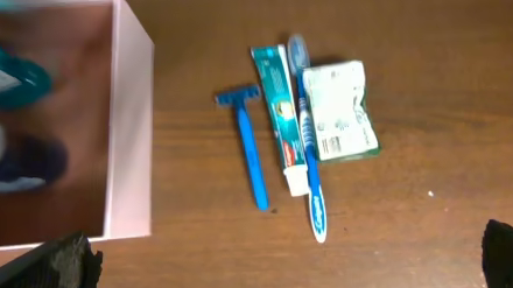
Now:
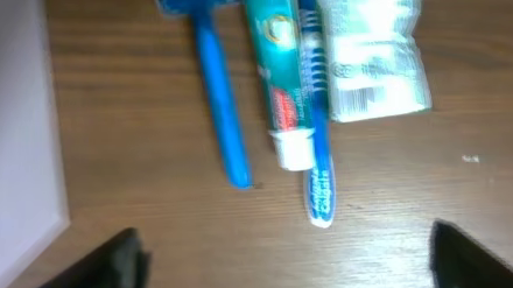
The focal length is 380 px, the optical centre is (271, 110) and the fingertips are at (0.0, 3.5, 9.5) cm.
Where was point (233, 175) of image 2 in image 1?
[257, 201]
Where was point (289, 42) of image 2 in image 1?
[290, 114]
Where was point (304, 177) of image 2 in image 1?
[305, 205]
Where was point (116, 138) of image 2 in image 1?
[185, 178]
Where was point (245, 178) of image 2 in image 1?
[265, 204]
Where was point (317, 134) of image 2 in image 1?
[310, 170]
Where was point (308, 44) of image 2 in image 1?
[302, 117]
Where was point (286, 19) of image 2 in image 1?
[288, 101]
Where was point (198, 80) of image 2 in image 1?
[238, 142]
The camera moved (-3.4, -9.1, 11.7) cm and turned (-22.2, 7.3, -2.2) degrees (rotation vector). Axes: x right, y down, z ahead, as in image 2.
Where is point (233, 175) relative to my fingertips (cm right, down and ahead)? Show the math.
Match in image 1: (257, 201)
Lens distortion: small
With the camera's turn undone = (257, 201) rotated by (22.2, -7.3, 2.2) degrees = (207, 50)
Shift in y = 50 - 175 = -125 px
Pixels from centre = 50 - 110 = -60 px
Depth = (focal length * move down - pixels from centre * move ahead) / shift = (380 * (-9.1) - (-60) * 11.7) / (-125) = (-3458 - (-702)) / (-125) = -2756 / (-125) = 22.0 cm
Right of the camera = (x - centre x) * depth / focal length = (233 - 271) * 22.0 / 380 = -2.2 cm
Down from the camera = (y - centre y) * depth / focal length = (175 - 110) * 22.0 / 380 = 3.8 cm
From the fingertips = (right, down, depth) - fingertips = (-2.2, 3.8, 22.0) - (0.0, 3.5, 9.5) = (-2.2, 0.3, 12.5) cm
Would closing now pinch that exact spot? no
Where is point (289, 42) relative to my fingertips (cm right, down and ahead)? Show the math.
Match in image 1: (290, 114)
Lens distortion: small
With the camera's turn undone = (290, 114) rotated by (22.2, -7.3, 2.2) degrees = (243, -41)
Shift in y = -41 - 42 = -83 px
Pixels from centre = -41 - 110 = -151 px
Depth = (focal length * move down - pixels from centre * move ahead) / shift = (380 * (-9.1) - (-151) * 11.7) / (-83) = (-3458 - (-1766.7)) / (-83) = -1691.3 / (-83) = 20.4 cm
Right of the camera = (x - centre x) * depth / focal length = (289 - 271) * 20.4 / 380 = 1.0 cm
Down from the camera = (y - centre y) * depth / focal length = (42 - 110) * 20.4 / 380 = -3.7 cm
From the fingertips = (right, down, depth) - fingertips = (1.0, -3.7, 20.4) - (0.0, 3.5, 9.5) = (1.0, -7.2, 10.9) cm
Would closing now pinch that exact spot? no
